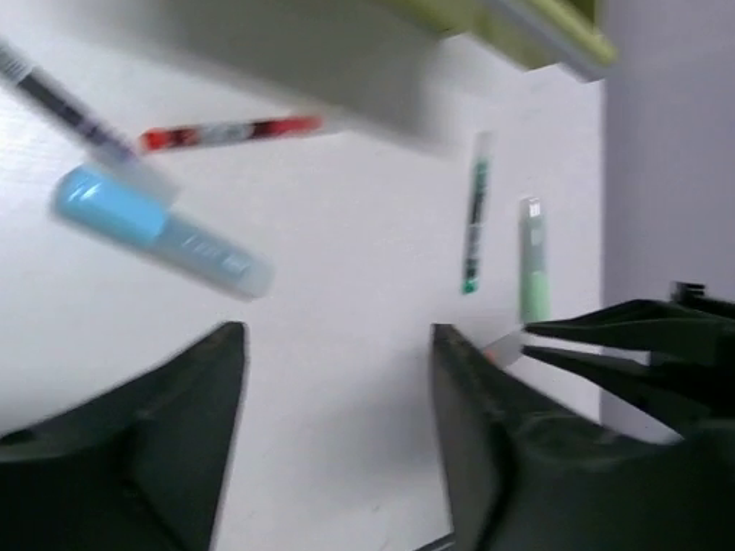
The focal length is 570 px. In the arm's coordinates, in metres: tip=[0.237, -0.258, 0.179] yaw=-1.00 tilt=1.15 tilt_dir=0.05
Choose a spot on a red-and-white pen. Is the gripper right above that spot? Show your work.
Red-and-white pen: pixel (230, 135)
Where the gripper would land: (83, 315)
Offset right in the image ≈ 0.072 m
Offset up in the image ≈ 0.096 m
Image right, in the arm's axes = (cos(yaw), sin(yaw)) = (cos(-1.00), sin(-1.00)) = (0.540, -0.841)
Image up, in the arm's axes = (-sin(yaw), cos(yaw)) = (0.841, 0.540)
Move = offset right · image right + offset up · image up = 0.072 · (0.540, -0.841) + 0.096 · (0.841, 0.540) = (0.120, -0.009) m
Goal = tip + move = (0.237, -0.258) + (0.120, -0.009) = (0.357, -0.267) m
Length of the move = √(0.120² + (-0.009)²) = 0.120 m
Lined up (within 0.02 m)? 0.120 ≥ 0.02, so no
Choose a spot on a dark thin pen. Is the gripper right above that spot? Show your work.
Dark thin pen: pixel (13, 61)
Where the gripper would land: (83, 315)
Offset right in the image ≈ -0.032 m
Offset up in the image ≈ 0.110 m
Image right, in the arm's axes = (cos(yaw), sin(yaw)) = (cos(-1.00), sin(-1.00)) = (0.540, -0.841)
Image up, in the arm's axes = (-sin(yaw), cos(yaw)) = (0.841, 0.540)
Move = offset right · image right + offset up · image up = -0.032 · (0.540, -0.841) + 0.110 · (0.841, 0.540) = (0.075, 0.086) m
Goal = tip + move = (0.237, -0.258) + (0.075, 0.086) = (0.312, -0.172) m
Length of the move = √(0.075² + 0.086²) = 0.114 m
Lined up (within 0.02 m)? 0.114 ≥ 0.02, so no
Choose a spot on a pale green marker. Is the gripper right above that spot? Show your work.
Pale green marker: pixel (534, 259)
Where the gripper would land: (83, 315)
Offset right in the image ≈ 0.407 m
Offset up in the image ≈ 0.040 m
Image right, in the arm's axes = (cos(yaw), sin(yaw)) = (cos(-1.00), sin(-1.00)) = (0.540, -0.841)
Image up, in the arm's axes = (-sin(yaw), cos(yaw)) = (0.841, 0.540)
Move = offset right · image right + offset up · image up = 0.407 · (0.540, -0.841) + 0.040 · (0.841, 0.540) = (0.253, -0.321) m
Goal = tip + move = (0.237, -0.258) + (0.253, -0.321) = (0.490, -0.579) m
Length of the move = √(0.253² + (-0.321)²) = 0.409 m
Lined up (within 0.02 m)? 0.409 ≥ 0.02, so no
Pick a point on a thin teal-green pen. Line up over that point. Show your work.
Thin teal-green pen: pixel (476, 229)
Where the gripper would land: (83, 315)
Offset right in the image ≈ 0.318 m
Offset up in the image ≈ 0.063 m
Image right, in the arm's axes = (cos(yaw), sin(yaw)) = (cos(-1.00), sin(-1.00)) = (0.540, -0.841)
Image up, in the arm's axes = (-sin(yaw), cos(yaw)) = (0.841, 0.540)
Move = offset right · image right + offset up · image up = 0.318 · (0.540, -0.841) + 0.063 · (0.841, 0.540) = (0.225, -0.233) m
Goal = tip + move = (0.237, -0.258) + (0.225, -0.233) = (0.462, -0.491) m
Length of the move = √(0.225² + (-0.233)²) = 0.324 m
Lined up before moving (within 0.02 m)? 0.324 ≥ 0.02, so no
